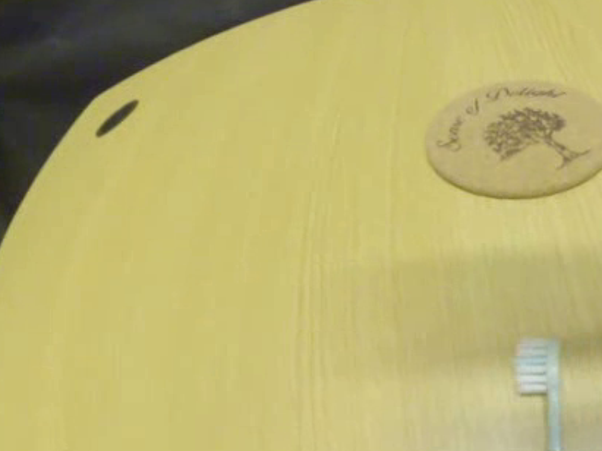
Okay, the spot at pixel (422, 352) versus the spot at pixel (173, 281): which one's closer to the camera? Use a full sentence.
Between the spot at pixel (173, 281) and the spot at pixel (422, 352), the nearer to the camera turns out to be the spot at pixel (422, 352).
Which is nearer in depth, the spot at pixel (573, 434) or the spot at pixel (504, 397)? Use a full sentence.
Weighing the spot at pixel (573, 434) against the spot at pixel (504, 397) for camera distance, the nearer is the spot at pixel (573, 434).
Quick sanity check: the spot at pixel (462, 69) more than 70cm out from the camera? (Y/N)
N
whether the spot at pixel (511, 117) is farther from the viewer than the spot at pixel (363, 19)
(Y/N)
N
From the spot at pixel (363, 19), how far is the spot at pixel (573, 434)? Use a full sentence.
As the crow flies, the spot at pixel (363, 19) to the spot at pixel (573, 434) is 43.4cm.
